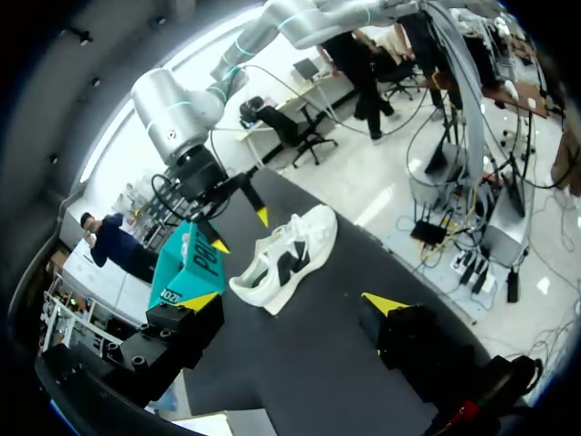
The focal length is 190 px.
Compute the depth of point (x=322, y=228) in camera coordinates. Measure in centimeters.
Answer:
Depth: 39 cm.
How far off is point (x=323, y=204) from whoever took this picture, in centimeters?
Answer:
55 cm, roughly.
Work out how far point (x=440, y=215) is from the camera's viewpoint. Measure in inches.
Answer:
I'd estimate 34 in.
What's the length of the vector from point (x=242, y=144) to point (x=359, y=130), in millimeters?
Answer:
The distance is about 1912 mm.
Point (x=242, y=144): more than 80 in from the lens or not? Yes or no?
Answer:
yes
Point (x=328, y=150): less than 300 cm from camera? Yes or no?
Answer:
yes
